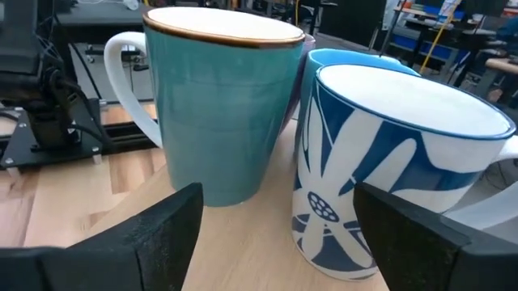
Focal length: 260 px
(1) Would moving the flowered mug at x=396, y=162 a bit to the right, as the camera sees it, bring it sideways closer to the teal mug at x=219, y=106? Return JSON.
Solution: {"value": "no"}
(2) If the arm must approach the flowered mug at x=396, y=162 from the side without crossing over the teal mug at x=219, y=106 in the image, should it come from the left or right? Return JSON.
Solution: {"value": "right"}
